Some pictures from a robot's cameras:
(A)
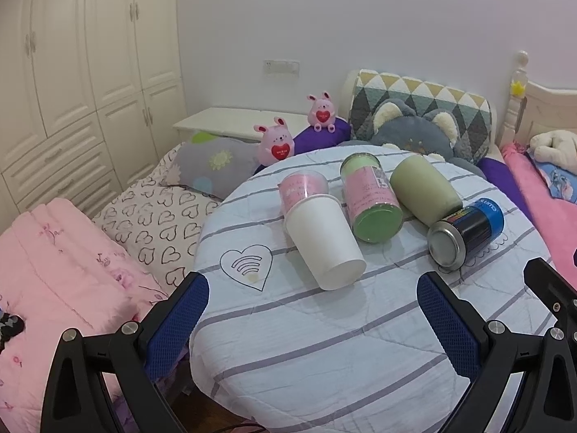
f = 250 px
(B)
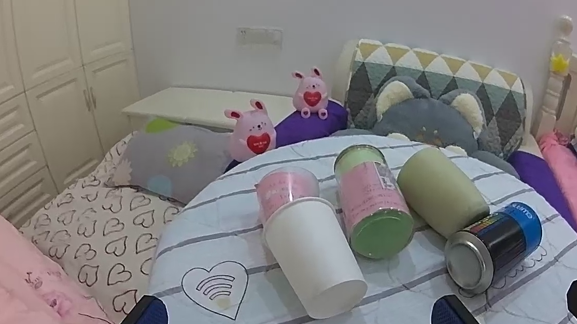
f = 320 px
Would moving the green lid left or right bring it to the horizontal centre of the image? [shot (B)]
left
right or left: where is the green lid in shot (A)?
right
